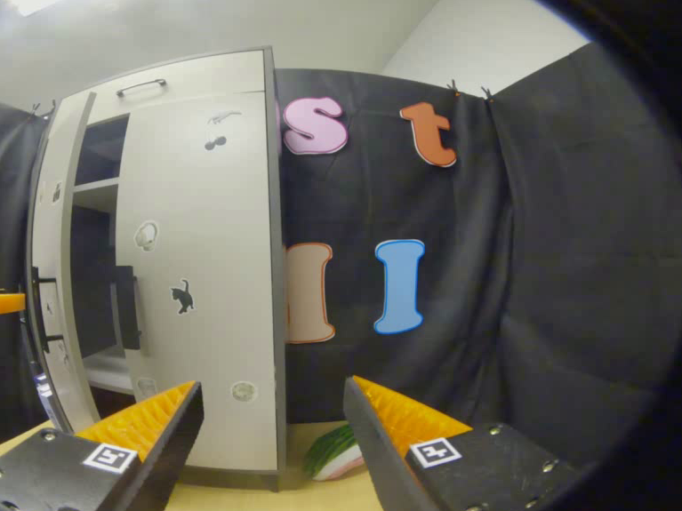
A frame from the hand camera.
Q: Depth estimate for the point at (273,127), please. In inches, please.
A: About 17.2 inches.
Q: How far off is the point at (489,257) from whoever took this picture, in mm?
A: I'd estimate 902 millimetres.
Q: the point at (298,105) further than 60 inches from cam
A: no
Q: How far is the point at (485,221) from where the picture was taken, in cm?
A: Maybe 90.6 centimetres.
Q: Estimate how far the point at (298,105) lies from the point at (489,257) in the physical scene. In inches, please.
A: Close to 33.8 inches.
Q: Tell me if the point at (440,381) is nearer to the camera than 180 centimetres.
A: yes
